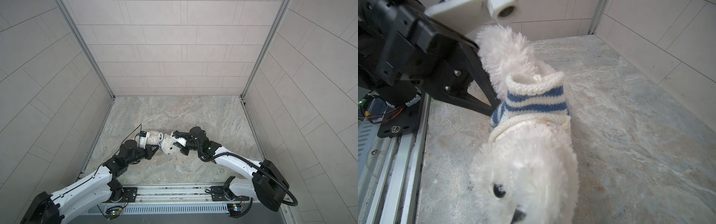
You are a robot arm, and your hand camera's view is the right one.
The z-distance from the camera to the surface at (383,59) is 11 centimeters.
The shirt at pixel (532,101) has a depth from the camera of 10 centimeters.
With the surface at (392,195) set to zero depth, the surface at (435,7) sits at -10 centimeters.
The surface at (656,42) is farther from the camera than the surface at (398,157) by 19 centimeters.
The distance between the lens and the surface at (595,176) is 26 centimeters.
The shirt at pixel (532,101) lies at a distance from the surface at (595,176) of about 24 centimeters.
